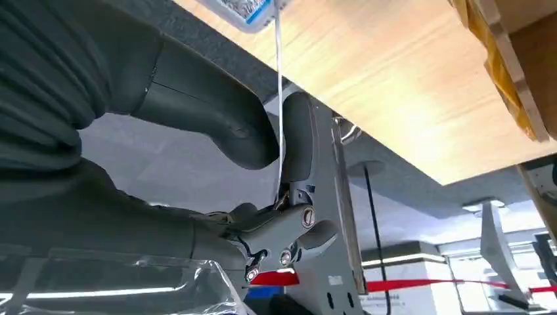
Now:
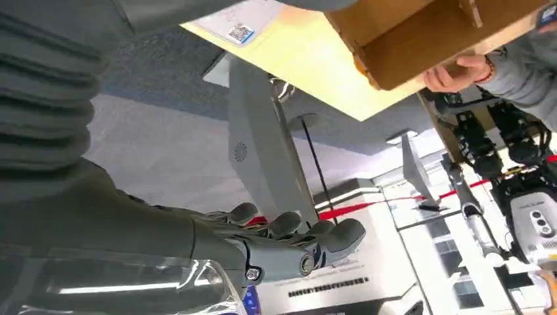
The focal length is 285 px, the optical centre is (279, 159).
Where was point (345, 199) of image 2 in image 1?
[402, 262]
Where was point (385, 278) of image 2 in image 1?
out of view
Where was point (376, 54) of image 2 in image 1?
[541, 54]
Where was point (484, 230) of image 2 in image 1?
out of view
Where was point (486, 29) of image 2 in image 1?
out of view
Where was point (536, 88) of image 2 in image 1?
out of view
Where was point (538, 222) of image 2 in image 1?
out of view
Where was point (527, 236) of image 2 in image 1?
out of view
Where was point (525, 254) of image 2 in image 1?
out of view
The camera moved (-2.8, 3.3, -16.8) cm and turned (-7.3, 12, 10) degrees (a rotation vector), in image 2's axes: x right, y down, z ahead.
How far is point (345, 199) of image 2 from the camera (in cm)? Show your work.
Same point in image 1: (402, 262)
Lens distortion: small
Corrected for the turn = (402, 262) rotated by (7.3, -12, -10) degrees = (345, 202)
Parallax in y = 202 - 199 = 3 px, too small to triangulate
Depth by eye ≈ 551.3 cm
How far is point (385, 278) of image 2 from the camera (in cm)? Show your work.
Same point in image 1: out of view, so can't triangulate
Depth by eye ≈ 489.7 cm
